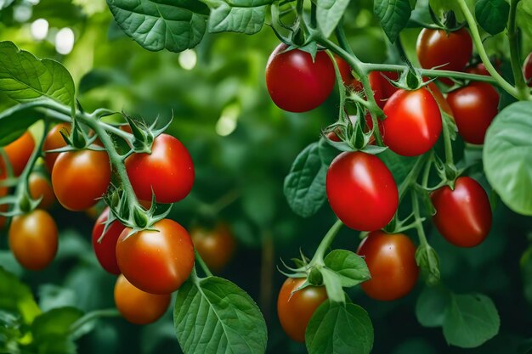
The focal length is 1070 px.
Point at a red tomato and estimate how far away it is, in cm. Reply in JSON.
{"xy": [361, 191], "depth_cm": 52.6}
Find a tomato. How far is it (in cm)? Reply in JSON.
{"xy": [156, 257], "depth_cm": 53.8}
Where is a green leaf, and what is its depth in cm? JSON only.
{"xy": [306, 182], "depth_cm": 63.4}
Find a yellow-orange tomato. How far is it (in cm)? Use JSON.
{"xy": [298, 306], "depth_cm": 57.3}
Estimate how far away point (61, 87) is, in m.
0.565
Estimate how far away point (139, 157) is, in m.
0.553
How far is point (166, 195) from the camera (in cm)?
55.6
